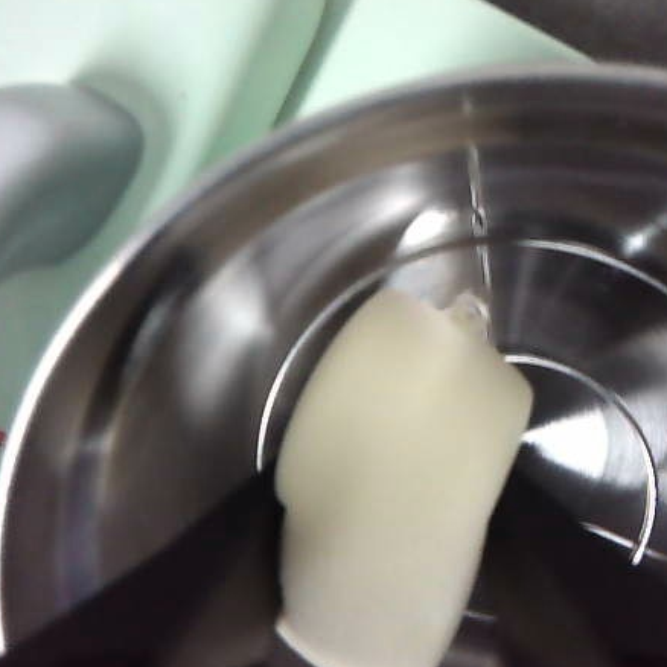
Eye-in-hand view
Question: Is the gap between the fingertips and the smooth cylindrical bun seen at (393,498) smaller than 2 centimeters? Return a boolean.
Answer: False

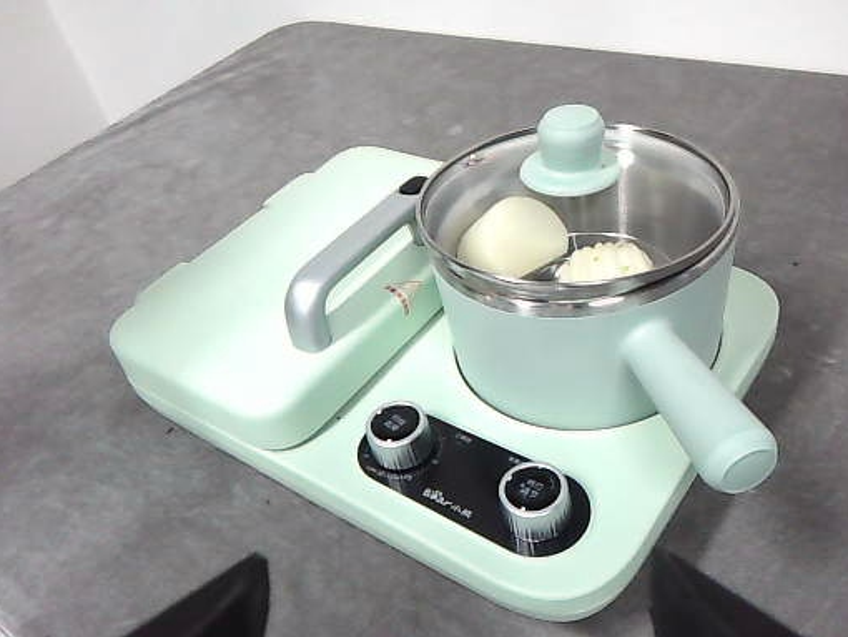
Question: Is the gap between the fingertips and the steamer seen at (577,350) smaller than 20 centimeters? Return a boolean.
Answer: False

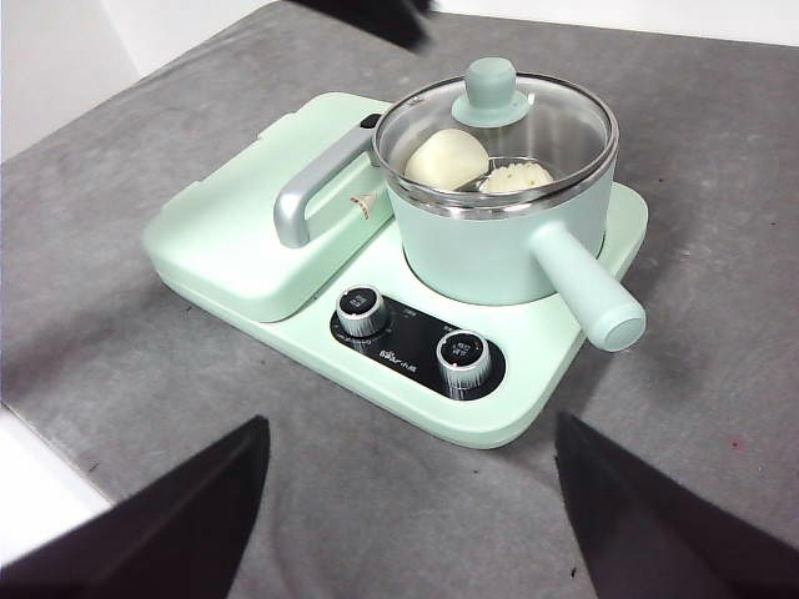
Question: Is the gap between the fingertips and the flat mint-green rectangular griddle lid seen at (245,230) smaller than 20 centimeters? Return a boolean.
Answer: False

